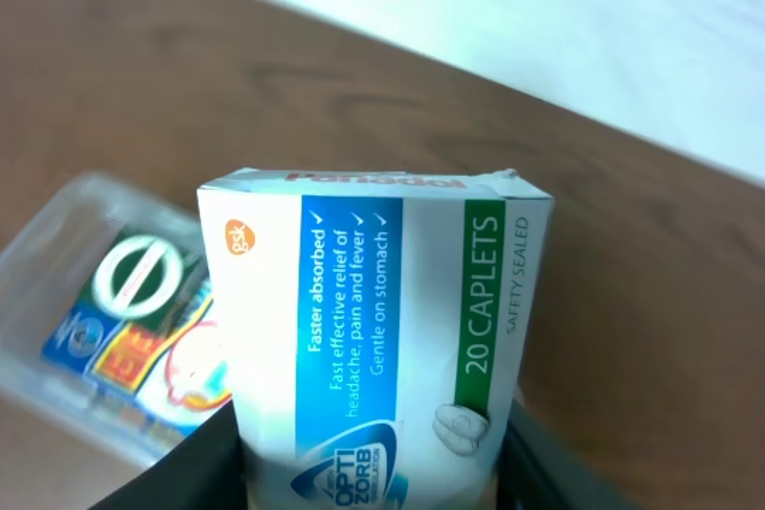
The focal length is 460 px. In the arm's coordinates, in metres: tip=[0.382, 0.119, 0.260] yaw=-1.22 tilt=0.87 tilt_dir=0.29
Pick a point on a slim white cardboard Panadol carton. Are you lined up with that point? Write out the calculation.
Slim white cardboard Panadol carton: at (374, 264)
Going straight down, the gripper lands at: (371, 421)
Gap right in the image ≈ -0.003 m
Gap up in the image ≈ 0.018 m
Image right, in the arm's axes = (cos(yaw), sin(yaw)) = (cos(-1.22), sin(-1.22)) = (0.344, -0.939)
Image up, in the arm's axes = (-sin(yaw), cos(yaw)) = (0.939, 0.344)
Move = gap right × image right + gap up × image up = -0.003 × (0.344, -0.939) + 0.018 × (0.939, 0.344) = (0.016, 0.009) m
Goal = tip + move = (0.382, 0.119) + (0.016, 0.009) = (0.398, 0.128) m
Length of the move = √(0.016² + 0.009²) = 0.018 m
Lined up (within 0.02 m)? 0.018 < 0.02, so yes
